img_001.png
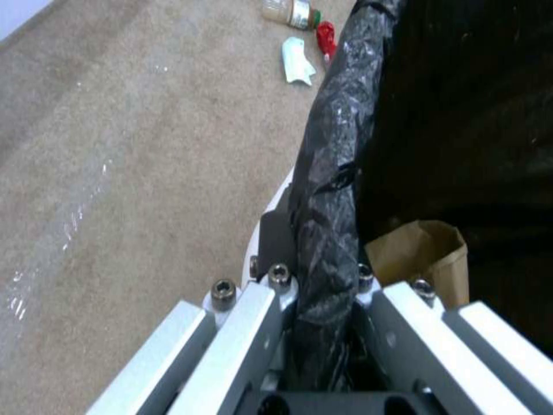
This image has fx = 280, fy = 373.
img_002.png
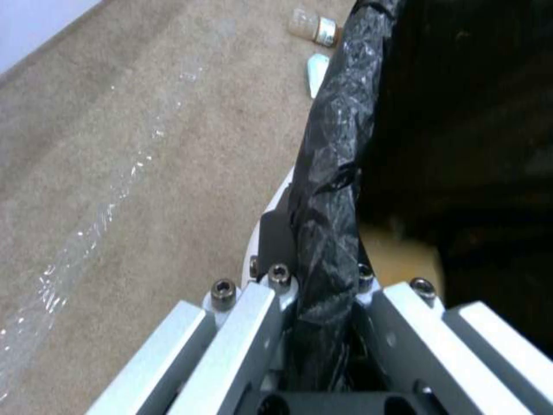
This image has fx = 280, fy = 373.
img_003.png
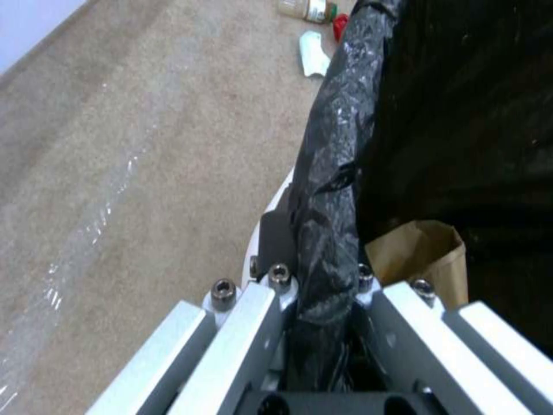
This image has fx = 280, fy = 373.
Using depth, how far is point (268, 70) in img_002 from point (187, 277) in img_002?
~45.3 centimeters.
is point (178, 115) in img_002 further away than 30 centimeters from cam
Yes.
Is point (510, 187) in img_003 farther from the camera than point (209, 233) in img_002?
No.
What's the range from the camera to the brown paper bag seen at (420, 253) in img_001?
~25.3 centimeters.
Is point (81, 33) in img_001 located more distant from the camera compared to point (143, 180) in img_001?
Yes.
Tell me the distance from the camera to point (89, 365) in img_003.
~37.2 centimeters.
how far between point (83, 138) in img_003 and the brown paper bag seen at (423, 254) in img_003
~56.1 centimeters.
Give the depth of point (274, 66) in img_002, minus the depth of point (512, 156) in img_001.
53.0 centimeters.
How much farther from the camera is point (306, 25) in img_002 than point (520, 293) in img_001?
59.9 centimeters.
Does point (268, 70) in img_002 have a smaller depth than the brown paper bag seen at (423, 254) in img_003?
No.
